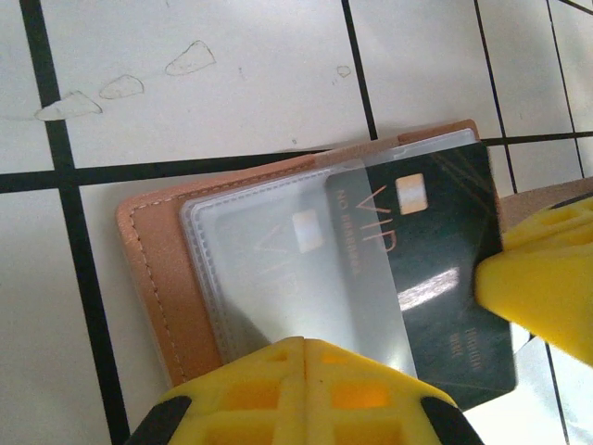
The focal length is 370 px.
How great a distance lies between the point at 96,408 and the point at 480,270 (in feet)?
0.366

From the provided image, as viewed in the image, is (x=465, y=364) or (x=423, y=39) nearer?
(x=465, y=364)

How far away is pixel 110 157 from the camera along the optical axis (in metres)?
0.085

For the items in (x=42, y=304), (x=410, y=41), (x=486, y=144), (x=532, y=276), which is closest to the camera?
(x=42, y=304)

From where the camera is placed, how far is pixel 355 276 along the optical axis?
10.7 cm

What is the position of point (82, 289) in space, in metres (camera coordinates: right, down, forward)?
(-0.046, 0.014, 0.079)

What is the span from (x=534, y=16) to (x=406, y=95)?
157 mm

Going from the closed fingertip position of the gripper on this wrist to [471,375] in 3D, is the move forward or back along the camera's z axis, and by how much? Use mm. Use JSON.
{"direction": "forward", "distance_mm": 26}

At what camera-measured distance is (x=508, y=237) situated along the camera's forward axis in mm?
122

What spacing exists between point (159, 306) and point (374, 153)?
0.077 meters

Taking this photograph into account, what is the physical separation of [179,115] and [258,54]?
34 millimetres

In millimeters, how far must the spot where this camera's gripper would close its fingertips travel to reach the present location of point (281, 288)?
18

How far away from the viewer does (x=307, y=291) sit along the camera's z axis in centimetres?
10.0

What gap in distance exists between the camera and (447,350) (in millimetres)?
118

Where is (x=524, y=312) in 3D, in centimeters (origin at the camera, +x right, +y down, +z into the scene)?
(6.7, 2.6, 10.6)

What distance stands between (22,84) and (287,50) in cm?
7.4

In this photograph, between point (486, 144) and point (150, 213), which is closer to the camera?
point (150, 213)

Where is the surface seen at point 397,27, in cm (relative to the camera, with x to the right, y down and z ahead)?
(4.2, -8.2, 15.1)

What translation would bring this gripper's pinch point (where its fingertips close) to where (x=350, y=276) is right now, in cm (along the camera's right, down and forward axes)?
(1.5, -1.9, 1.3)

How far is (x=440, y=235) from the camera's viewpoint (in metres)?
0.113

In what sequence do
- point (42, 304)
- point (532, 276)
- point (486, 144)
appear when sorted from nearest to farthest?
point (42, 304) → point (532, 276) → point (486, 144)

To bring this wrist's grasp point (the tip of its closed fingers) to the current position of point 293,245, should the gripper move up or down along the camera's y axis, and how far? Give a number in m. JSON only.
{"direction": "up", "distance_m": 0.029}

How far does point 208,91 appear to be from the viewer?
101mm

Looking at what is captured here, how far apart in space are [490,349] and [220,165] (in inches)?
4.18

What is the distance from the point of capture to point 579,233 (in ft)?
0.346

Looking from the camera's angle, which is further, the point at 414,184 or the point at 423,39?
the point at 423,39

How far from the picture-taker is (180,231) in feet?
0.293
